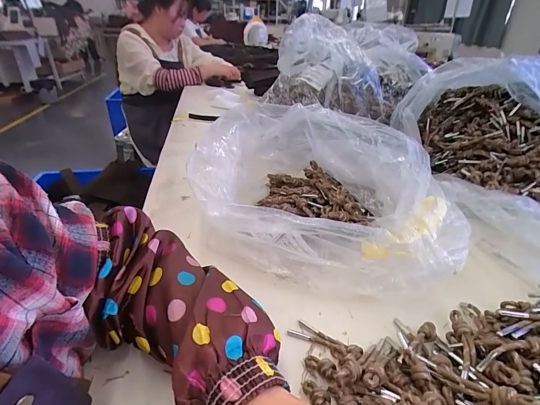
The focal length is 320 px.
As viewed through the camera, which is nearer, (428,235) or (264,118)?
(428,235)

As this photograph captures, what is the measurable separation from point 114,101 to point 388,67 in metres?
2.05

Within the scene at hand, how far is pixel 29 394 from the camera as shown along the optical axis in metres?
0.19

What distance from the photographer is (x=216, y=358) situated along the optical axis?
0.23 m

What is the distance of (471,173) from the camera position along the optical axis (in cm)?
53.7

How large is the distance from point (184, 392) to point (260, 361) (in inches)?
2.16

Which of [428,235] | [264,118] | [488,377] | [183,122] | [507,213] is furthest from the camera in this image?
[183,122]

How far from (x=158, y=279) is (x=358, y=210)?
0.976 feet

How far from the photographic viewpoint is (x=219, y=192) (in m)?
0.46

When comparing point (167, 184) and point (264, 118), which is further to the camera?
point (167, 184)

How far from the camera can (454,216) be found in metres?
0.40

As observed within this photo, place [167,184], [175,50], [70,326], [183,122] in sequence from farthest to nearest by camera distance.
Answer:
[175,50]
[183,122]
[167,184]
[70,326]

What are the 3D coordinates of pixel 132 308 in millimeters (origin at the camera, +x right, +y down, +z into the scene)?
(-124, 96, 289)

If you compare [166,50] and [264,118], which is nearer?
[264,118]

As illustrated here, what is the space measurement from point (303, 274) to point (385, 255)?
0.331 ft

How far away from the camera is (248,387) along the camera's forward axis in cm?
21.0

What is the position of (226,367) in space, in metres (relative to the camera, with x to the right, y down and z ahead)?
(-0.030, 0.115, 0.223)

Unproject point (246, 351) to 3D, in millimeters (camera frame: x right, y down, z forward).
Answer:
(-17, 109, 235)

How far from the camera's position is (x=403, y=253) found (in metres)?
0.36

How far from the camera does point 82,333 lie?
25.3 cm

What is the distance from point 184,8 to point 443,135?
158.8 cm

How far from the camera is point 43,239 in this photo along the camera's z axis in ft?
0.77

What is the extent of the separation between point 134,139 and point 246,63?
3.179 ft
